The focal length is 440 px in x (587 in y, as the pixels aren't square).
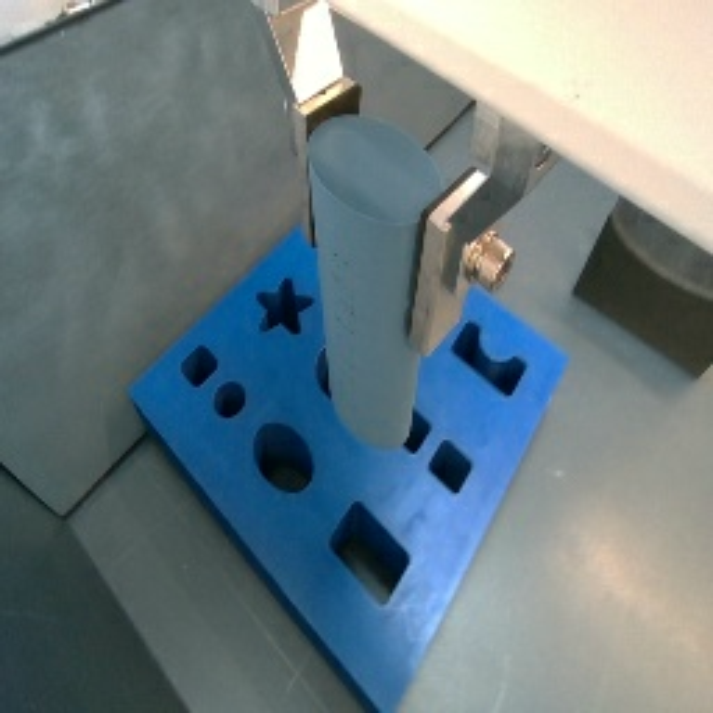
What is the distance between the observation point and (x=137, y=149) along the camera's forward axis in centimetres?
33.2

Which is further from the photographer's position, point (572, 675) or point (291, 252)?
point (291, 252)

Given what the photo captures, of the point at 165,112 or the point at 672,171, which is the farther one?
the point at 165,112

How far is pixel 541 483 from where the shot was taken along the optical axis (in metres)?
0.334

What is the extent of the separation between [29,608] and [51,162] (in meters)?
0.218

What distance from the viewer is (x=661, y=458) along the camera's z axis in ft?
1.140

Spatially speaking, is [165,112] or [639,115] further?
[165,112]

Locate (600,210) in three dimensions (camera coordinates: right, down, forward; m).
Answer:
(0.285, -0.127, 0.488)

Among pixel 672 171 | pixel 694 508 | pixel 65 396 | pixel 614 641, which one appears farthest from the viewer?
pixel 694 508

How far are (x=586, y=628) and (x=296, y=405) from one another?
0.224 m

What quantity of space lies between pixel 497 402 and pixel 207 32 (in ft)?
1.066

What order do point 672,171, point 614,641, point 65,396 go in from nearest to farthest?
point 672,171 < point 614,641 < point 65,396

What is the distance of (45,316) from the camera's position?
0.298 metres

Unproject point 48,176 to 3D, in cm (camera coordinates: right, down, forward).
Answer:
(-20.7, -9.5, 29.9)

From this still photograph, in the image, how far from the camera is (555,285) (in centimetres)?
43.1

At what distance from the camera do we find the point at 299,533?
0.853 ft

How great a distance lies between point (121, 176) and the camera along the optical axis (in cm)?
32.5

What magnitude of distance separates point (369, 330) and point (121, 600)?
0.248 meters

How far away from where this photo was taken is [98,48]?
0.316 metres

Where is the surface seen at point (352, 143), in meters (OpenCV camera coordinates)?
(0.001, -0.047, 0.126)

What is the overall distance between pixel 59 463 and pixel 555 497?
1.186 ft

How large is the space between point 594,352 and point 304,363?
26.8cm

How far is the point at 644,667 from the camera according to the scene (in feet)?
0.913
